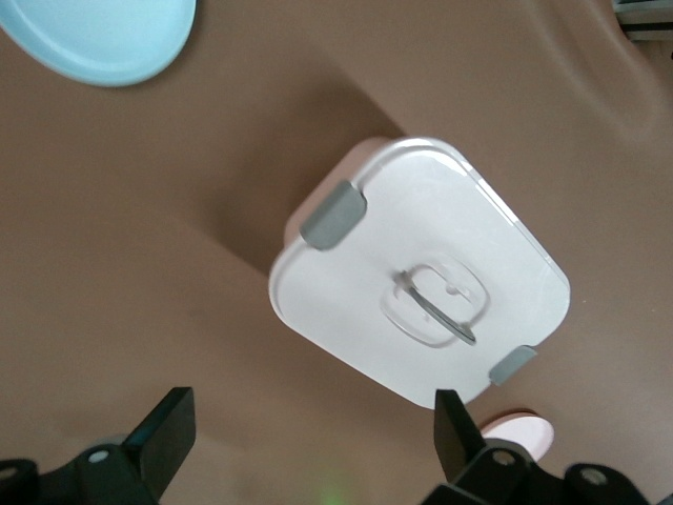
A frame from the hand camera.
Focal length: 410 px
Is the light blue plate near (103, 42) located on the left relative to the gripper in this image?
Yep.
If the end effector travels 16 centimeters straight along where it's pointed, does it stop short of the light blue plate?
Yep.
Per the end effector's camera, does it need to go up or down to point at the light blue plate?
Up.
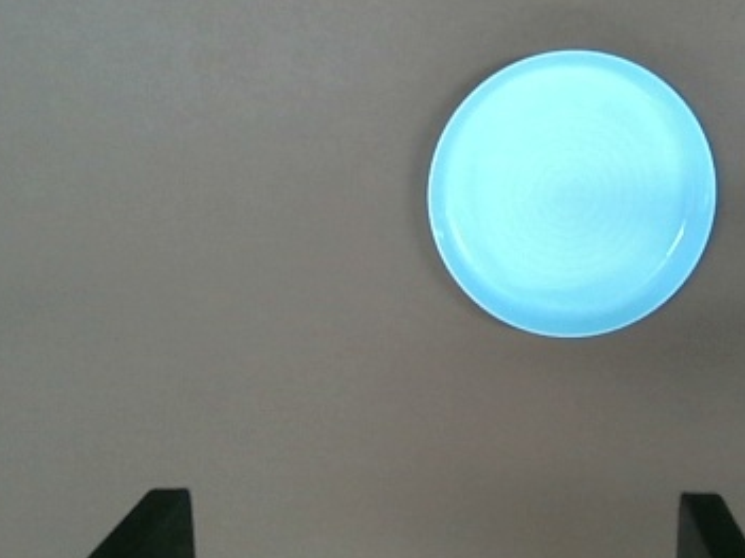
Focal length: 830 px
Is the light blue plate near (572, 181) located on the left relative to the gripper in this image?
Nope.
If the end effector travels 60 centimeters straight along where it's pointed, does it stop short of the light blue plate?
Nope.
Per the end effector's camera, does it need to go up or down to point at the light blue plate?
Up.
